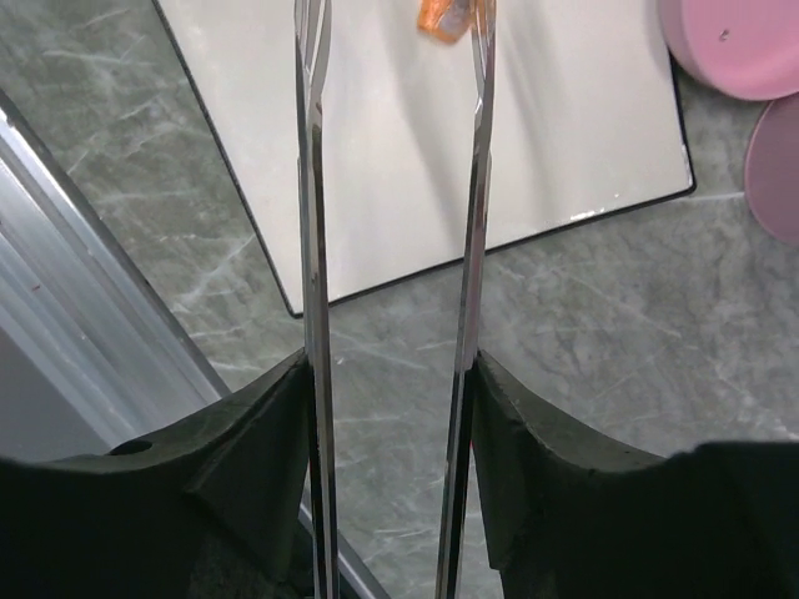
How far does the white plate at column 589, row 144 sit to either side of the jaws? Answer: right 92 mm
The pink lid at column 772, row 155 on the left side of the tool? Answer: no
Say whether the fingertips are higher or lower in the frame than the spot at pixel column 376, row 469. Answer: higher
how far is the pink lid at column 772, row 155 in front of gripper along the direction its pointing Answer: 141 mm
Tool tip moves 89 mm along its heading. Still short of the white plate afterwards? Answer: yes
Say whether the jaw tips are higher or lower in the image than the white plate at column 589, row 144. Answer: lower
